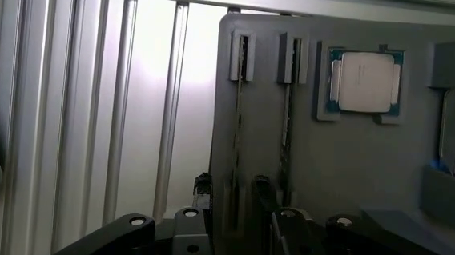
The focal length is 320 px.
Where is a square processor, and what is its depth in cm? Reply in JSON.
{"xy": [363, 77], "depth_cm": 22.0}
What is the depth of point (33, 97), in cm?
24.2
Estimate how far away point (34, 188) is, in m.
0.245
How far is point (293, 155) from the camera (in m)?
0.235
